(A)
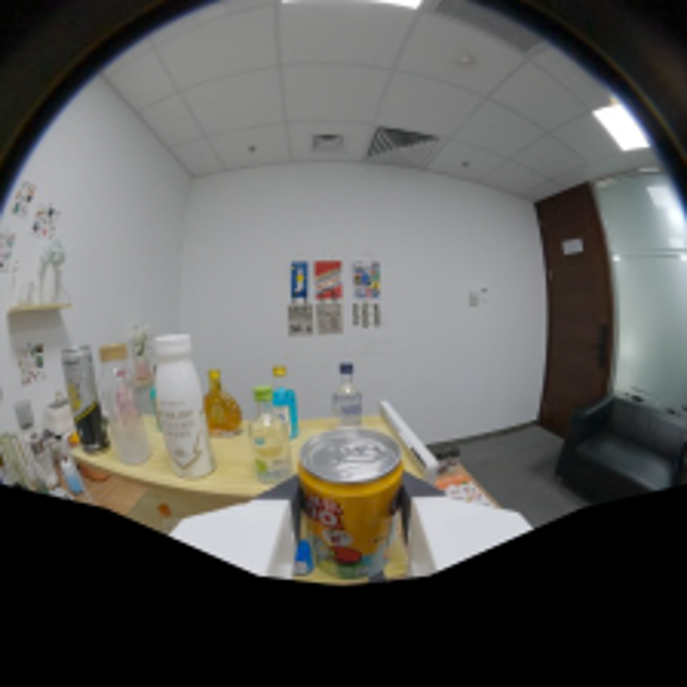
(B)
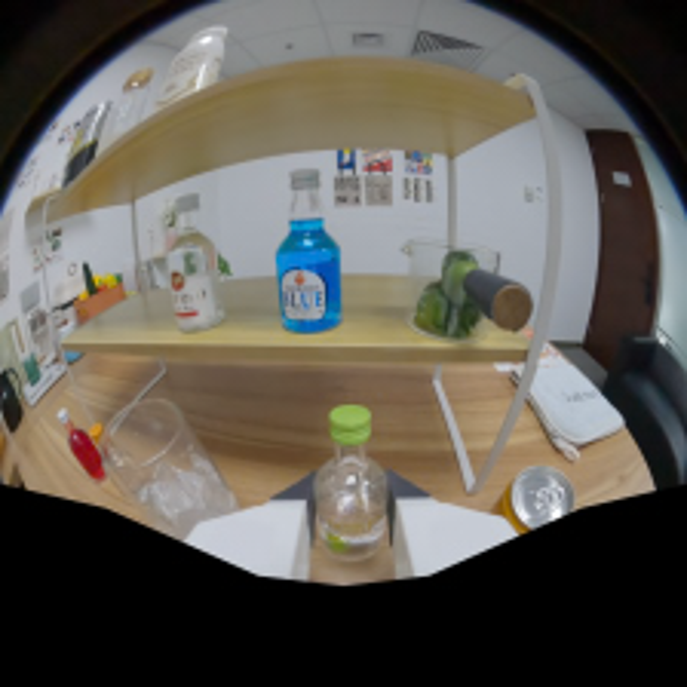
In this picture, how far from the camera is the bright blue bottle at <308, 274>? 14.4 cm
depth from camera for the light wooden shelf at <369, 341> 14.9 cm
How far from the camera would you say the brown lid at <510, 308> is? 8.6 cm
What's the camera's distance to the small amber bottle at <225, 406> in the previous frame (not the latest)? 33.0 cm
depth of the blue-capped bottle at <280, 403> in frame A 32.6 cm
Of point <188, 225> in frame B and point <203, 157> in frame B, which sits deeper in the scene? point <203, 157> in frame B
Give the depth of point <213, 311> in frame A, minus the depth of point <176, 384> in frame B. 153.6 cm
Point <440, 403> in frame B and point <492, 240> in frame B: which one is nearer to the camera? point <440, 403> in frame B
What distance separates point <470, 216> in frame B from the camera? 166.0 cm
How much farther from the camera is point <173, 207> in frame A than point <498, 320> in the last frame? 147.2 cm
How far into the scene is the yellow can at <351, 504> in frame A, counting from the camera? 9.3 cm
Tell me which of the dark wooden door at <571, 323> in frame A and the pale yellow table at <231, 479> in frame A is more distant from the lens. the dark wooden door
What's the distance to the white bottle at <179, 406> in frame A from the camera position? 21.2 cm
